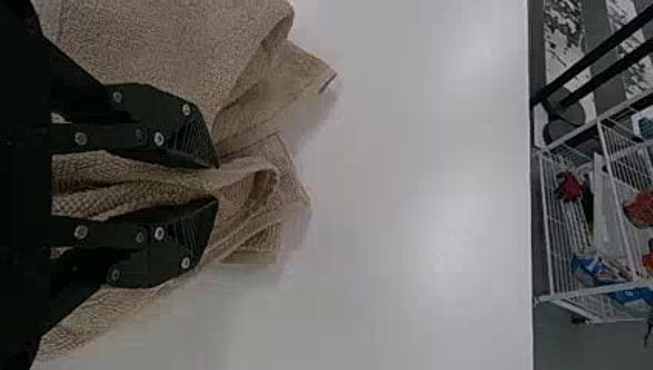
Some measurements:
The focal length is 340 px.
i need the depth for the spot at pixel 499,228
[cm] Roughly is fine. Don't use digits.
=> Thirty-two centimetres
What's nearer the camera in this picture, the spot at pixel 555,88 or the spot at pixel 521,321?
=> The spot at pixel 521,321
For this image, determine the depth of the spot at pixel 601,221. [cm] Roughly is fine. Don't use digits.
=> One hundred forty-three centimetres
